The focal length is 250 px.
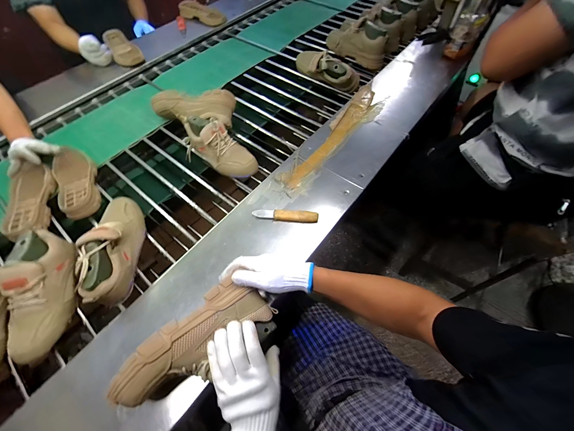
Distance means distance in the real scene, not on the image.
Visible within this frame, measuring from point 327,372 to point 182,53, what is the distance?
4.392 ft

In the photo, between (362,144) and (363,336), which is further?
(362,144)

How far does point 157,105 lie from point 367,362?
96.2 centimetres

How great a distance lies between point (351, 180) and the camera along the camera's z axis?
0.697m

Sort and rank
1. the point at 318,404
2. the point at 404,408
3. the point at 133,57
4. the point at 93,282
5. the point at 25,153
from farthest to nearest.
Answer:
1. the point at 133,57
2. the point at 25,153
3. the point at 93,282
4. the point at 318,404
5. the point at 404,408

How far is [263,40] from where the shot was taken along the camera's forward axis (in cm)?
119.5

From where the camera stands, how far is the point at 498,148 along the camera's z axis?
0.605 m

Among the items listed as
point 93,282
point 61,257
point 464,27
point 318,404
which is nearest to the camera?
point 318,404

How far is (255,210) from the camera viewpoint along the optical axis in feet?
2.097

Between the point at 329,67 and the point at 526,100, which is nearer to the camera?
the point at 526,100

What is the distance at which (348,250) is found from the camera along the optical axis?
133.9cm

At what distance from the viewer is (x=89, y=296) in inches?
19.41

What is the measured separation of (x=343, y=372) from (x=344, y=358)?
29 mm

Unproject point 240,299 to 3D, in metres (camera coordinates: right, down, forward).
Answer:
(-0.083, 0.151, 0.452)

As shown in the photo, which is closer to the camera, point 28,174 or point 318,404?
point 318,404

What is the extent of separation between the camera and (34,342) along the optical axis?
48.1 cm

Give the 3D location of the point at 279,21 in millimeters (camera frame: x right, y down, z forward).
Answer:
(-38, -990, 1281)

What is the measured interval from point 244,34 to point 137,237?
1.120 meters

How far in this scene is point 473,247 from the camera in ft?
3.721

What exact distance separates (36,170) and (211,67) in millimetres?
735

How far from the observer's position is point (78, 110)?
93.3 cm

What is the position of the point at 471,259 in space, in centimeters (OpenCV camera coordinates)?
(88.3, 20.9, 120.2)

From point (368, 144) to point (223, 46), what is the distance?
88.6 centimetres
